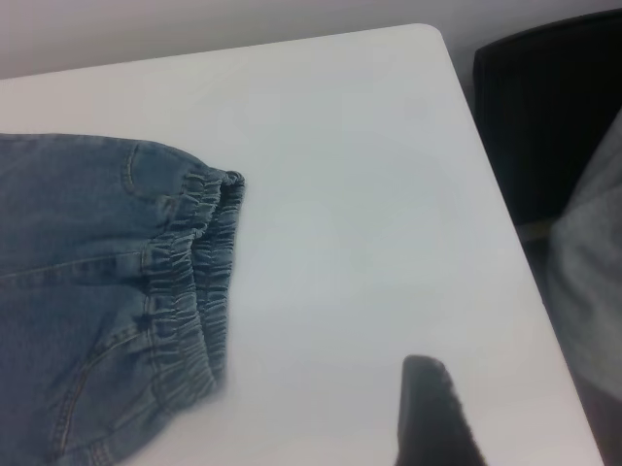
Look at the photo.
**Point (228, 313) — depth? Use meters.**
0.491

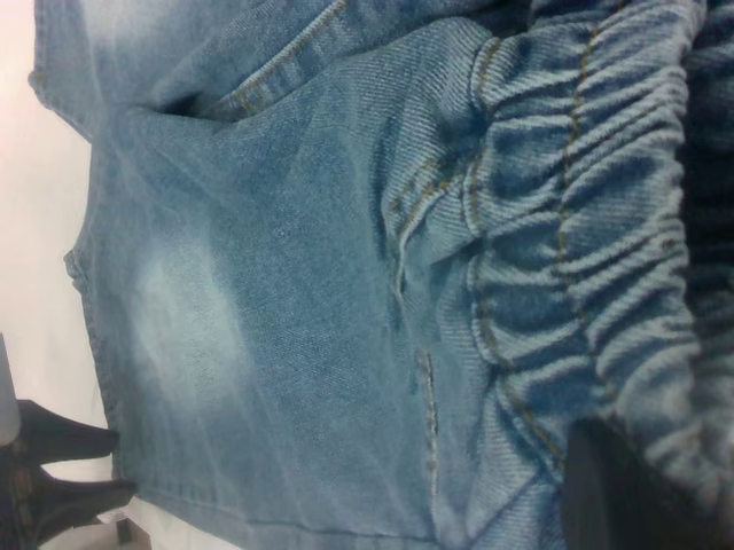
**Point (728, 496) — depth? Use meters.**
0.097

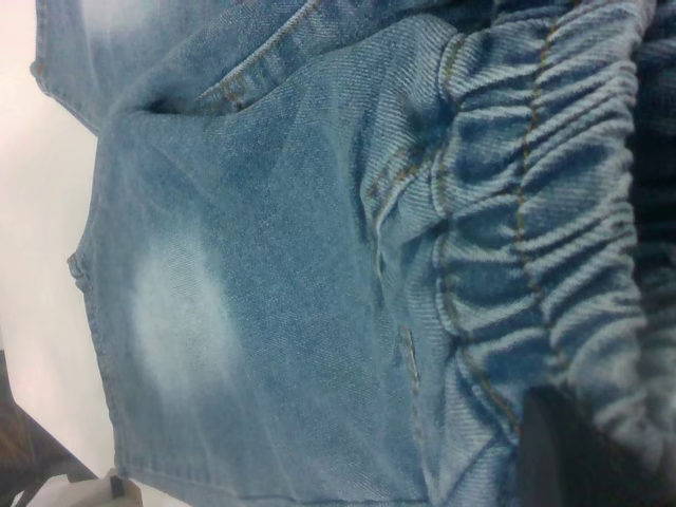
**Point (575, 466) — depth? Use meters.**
0.094

